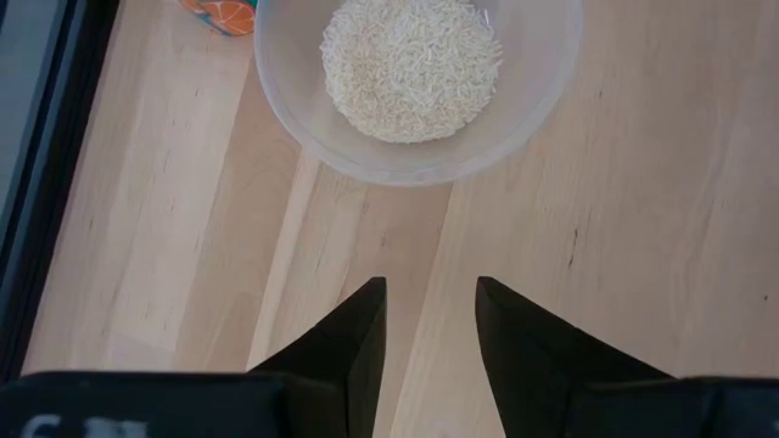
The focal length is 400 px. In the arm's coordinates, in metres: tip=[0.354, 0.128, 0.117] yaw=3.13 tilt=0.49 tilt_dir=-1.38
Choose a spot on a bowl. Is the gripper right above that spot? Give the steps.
Bowl: at (537, 24)
Spot straight below the gripper: (434, 283)
Error right in the picture ≈ 0.054 m
Error up in the picture ≈ 0.131 m
Picture right, in the arm's axes = (cos(yaw), sin(yaw)) = (cos(3.13), sin(3.13)) = (-1.000, 0.012)
Picture up, in the arm's axes = (-sin(yaw), cos(yaw)) = (-0.012, -1.000)
Move = error right × picture right + error up × picture up = 0.054 × (-1.000, 0.012) + 0.131 × (-0.012, -1.000) = (-0.056, -0.130) m
Target = tip + move = (0.354, 0.128) + (-0.056, -0.130) = (0.298, -0.002) m
Length of the move = √((-0.056)² + (-0.130)²) = 0.142 m
Lined up (within 0.02 m)? 0.142 ≥ 0.02, so no
